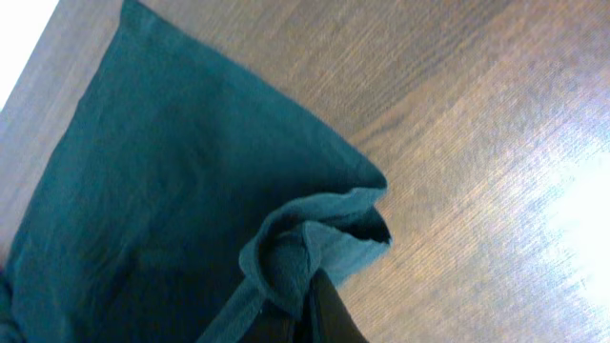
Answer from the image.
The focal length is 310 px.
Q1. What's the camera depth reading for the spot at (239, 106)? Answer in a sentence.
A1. The camera is separated from the spot at (239, 106) by 28.8 cm.

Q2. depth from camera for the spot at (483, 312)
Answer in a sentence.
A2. Relative to the camera, the spot at (483, 312) sits at a depth of 20.8 cm.

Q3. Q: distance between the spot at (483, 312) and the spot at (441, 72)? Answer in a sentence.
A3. The distance of the spot at (483, 312) from the spot at (441, 72) is about 16.9 cm.

